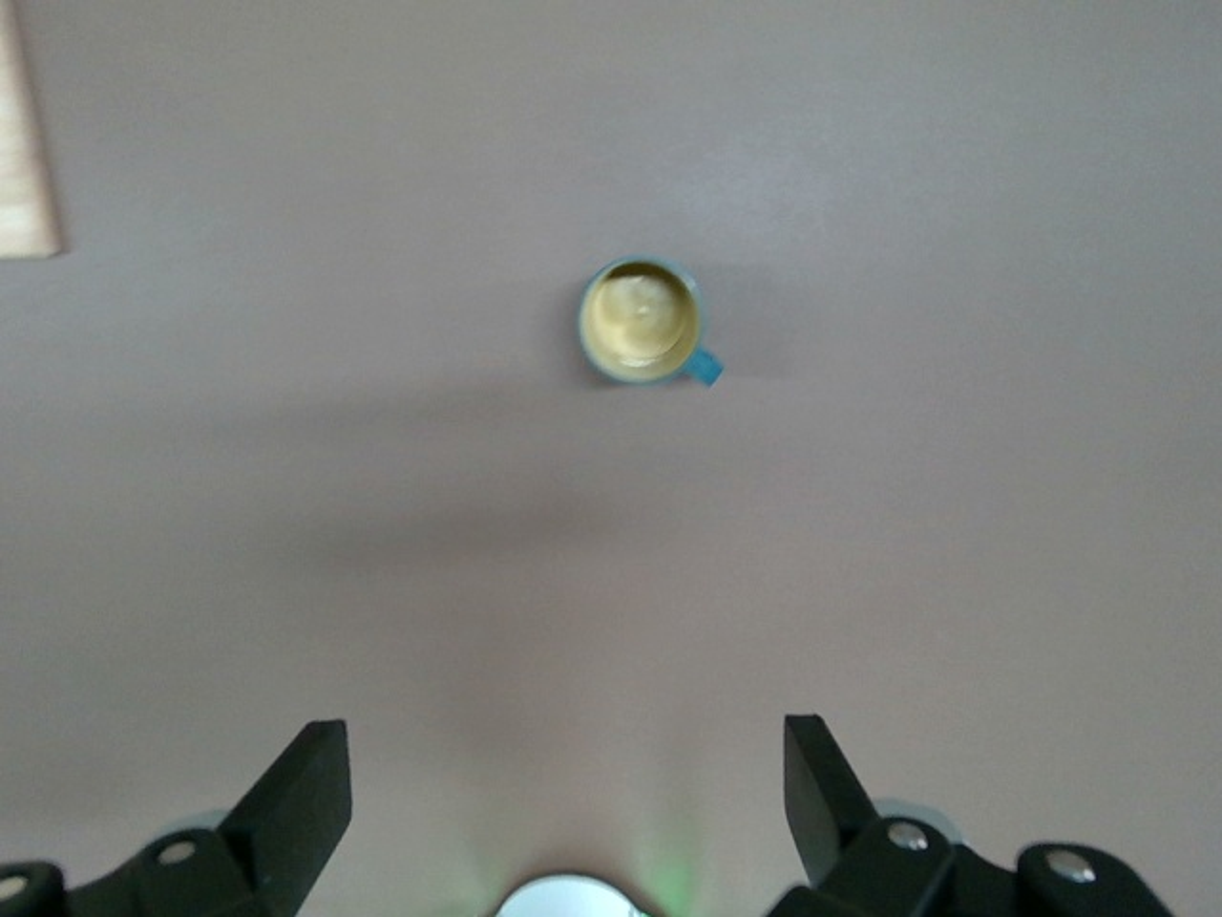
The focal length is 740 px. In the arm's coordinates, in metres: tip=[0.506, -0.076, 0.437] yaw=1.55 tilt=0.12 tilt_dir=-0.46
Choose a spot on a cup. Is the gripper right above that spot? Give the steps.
Cup: at (642, 310)
Where the gripper would land: (624, 412)
Offset right in the picture ≈ 0.015 m
Offset up in the picture ≈ 0.079 m
Picture right, in the arm's axes = (cos(yaw), sin(yaw)) = (cos(1.55), sin(1.55)) = (0.021, 1.000)
Picture up, in the arm's axes = (-sin(yaw), cos(yaw)) = (-1.000, 0.021)
Move = offset right × picture right + offset up × picture up = 0.015 × (0.021, 1.000) + 0.079 × (-1.000, 0.021) = (-0.079, 0.017) m
Goal = tip + move = (0.506, -0.076) + (-0.079, 0.017) = (0.427, -0.059) m
Length of the move = √((-0.079)² + 0.017²) = 0.081 m
Lined up (within 0.02 m)? 0.081 ≥ 0.02, so no
